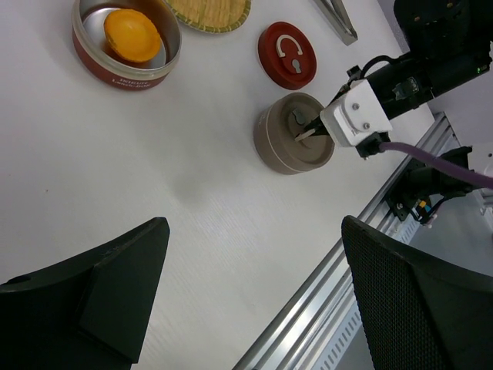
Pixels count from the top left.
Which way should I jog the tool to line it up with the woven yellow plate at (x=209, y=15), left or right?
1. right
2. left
2
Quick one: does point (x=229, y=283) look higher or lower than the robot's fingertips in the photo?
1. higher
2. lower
2
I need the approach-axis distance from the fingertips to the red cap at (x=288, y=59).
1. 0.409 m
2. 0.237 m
1
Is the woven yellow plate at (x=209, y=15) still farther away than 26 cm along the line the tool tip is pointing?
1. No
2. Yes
2
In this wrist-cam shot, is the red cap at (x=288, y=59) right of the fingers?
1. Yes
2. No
1
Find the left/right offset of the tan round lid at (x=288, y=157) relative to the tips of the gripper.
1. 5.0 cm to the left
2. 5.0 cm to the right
2
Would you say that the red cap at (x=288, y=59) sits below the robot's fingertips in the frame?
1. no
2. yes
1
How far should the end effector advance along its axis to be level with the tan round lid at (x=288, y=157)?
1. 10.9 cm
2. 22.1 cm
2
